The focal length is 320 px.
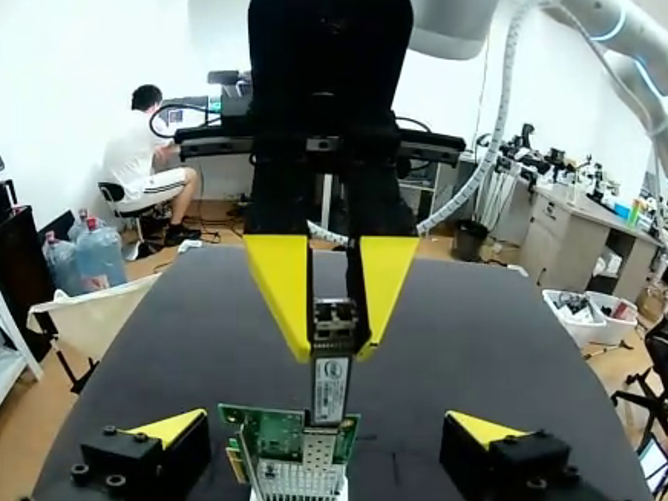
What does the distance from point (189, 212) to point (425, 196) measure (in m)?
2.051

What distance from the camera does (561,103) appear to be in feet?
7.408

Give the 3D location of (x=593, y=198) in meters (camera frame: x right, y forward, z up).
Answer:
(2.250, 2.118, 0.556)

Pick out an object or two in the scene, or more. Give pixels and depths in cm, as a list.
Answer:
- green network card (287,460): 14.3 cm
- optical module (336,365): 11.6 cm

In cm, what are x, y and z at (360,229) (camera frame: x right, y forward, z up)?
(1.1, 13.8, 0.9)

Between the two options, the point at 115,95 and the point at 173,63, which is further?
the point at 173,63

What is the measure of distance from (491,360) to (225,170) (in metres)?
2.772

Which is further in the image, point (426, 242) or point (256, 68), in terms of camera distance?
point (426, 242)

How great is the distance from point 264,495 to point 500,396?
0.944 ft

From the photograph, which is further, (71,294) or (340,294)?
(71,294)

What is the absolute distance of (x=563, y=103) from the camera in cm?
225.3

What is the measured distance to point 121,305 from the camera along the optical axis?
63.8 cm

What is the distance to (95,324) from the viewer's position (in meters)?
0.623

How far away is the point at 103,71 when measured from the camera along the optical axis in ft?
5.887

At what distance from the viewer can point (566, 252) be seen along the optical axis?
1526mm

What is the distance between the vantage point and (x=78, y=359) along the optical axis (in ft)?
3.774

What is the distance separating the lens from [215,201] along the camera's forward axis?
2.837 meters

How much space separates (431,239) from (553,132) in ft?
5.484
